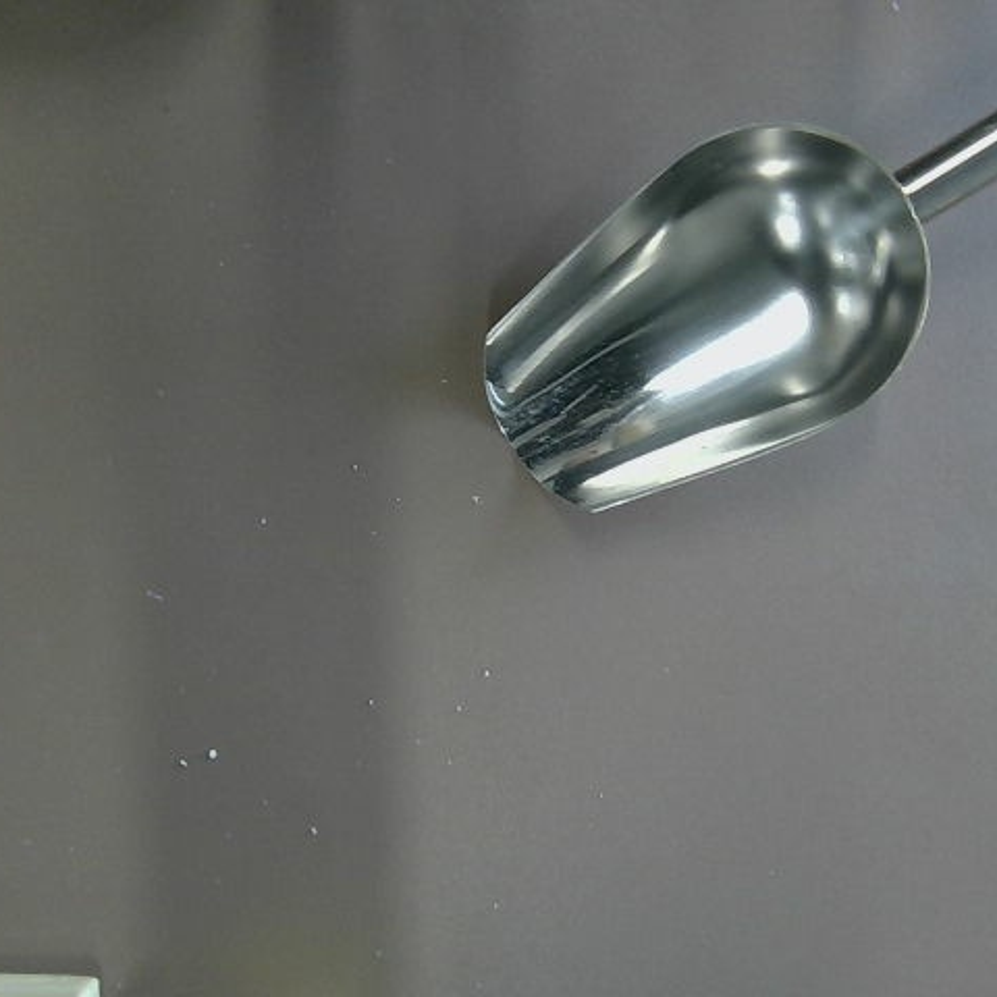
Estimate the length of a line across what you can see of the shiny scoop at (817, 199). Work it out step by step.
Physical span ≈ 8.1 cm
Opposite edges: (757, 127), (921, 324)
Span in pixels = √((921 - 757)² + (324 - 127)²) = 256 px
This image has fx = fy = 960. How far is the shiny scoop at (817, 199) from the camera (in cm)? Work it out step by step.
Distance from the camera = focal length × physical span / span in pixels = 960 × 8.1 / 256 = 30.4 cm
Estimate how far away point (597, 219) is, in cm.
33.7
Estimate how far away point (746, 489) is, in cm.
34.5
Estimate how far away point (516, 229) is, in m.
0.336
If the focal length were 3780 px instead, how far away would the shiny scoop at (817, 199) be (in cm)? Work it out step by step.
Distance from the camera = focal length × physical span / span in pixels = 3780 × 8.1 / 256 = 119.6 cm
